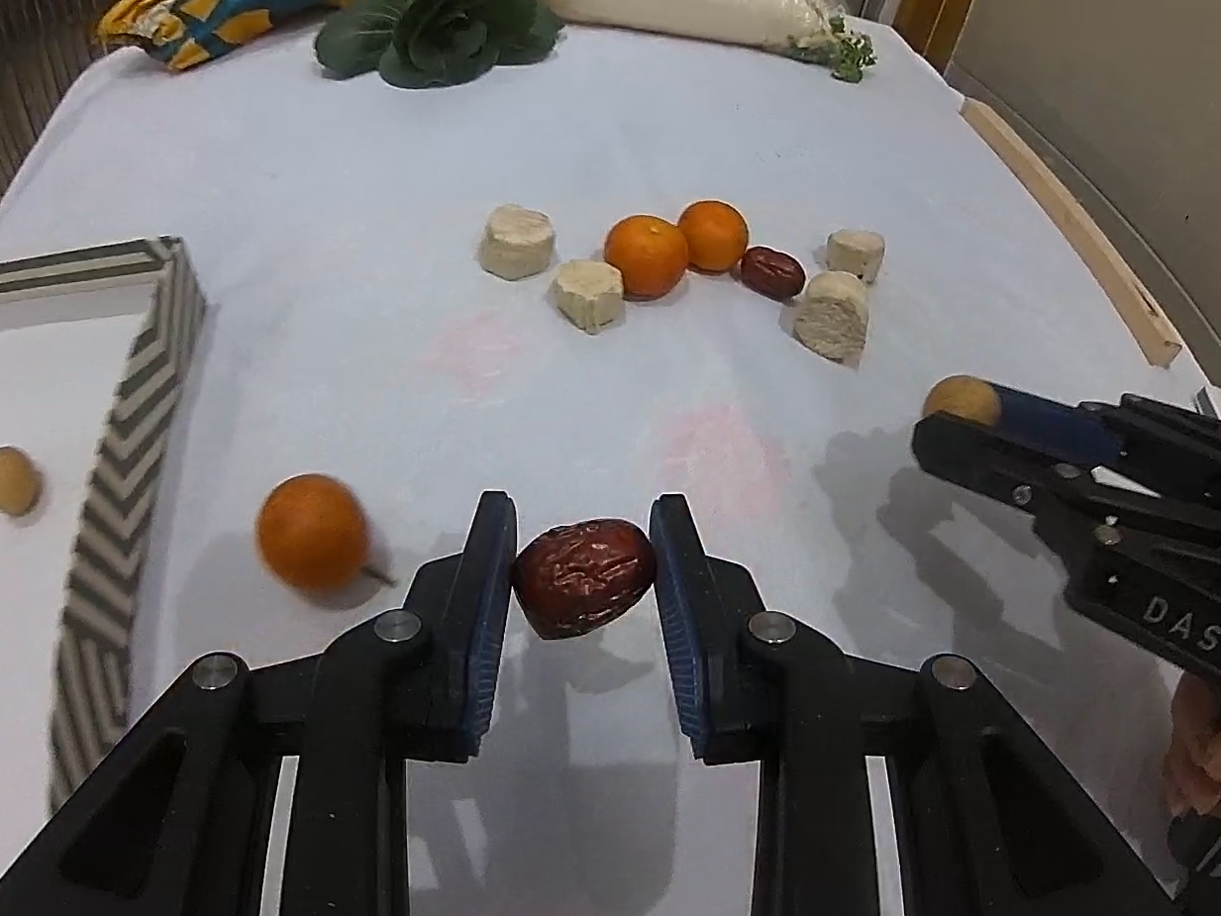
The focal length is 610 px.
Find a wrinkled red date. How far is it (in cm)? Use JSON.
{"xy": [584, 573], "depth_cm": 10.5}
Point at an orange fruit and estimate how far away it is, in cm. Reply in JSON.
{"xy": [309, 520], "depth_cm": 14.0}
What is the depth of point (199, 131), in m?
0.30
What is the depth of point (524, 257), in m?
0.24
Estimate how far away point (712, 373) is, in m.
0.22
